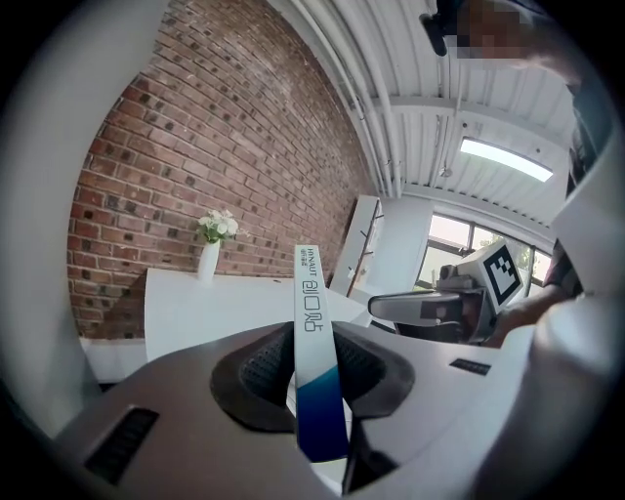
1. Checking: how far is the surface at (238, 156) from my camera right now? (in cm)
60.8 centimetres
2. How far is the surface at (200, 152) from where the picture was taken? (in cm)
46.8 centimetres
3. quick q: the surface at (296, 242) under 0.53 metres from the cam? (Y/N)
N
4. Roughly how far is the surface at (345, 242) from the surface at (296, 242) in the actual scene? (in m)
1.019 metres
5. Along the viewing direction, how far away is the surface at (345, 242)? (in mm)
1997 millimetres
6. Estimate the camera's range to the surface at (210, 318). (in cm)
36.5 centimetres
